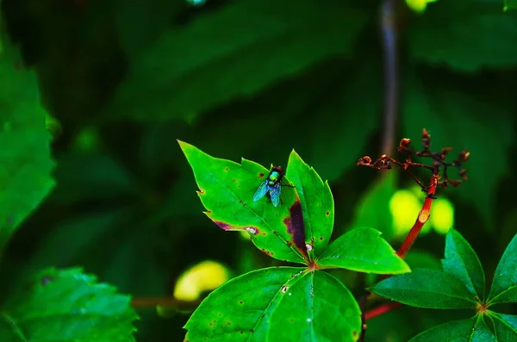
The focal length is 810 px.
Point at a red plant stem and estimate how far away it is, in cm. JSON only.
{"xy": [420, 219], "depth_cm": 17.5}
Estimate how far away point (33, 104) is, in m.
0.265
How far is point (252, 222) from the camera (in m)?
0.185
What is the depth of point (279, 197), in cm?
18.4
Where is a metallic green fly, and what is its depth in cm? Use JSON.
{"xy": [271, 186], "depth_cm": 18.5}
